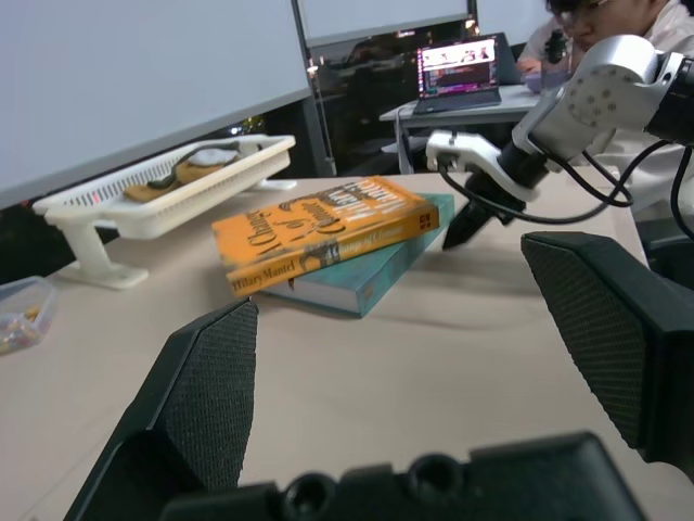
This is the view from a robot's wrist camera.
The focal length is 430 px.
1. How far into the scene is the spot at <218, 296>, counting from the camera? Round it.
49 centimeters.
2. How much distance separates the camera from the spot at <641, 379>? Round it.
7 centimeters.
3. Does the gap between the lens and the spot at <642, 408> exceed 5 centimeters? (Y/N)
Y.
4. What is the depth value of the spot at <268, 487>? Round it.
6 centimeters.
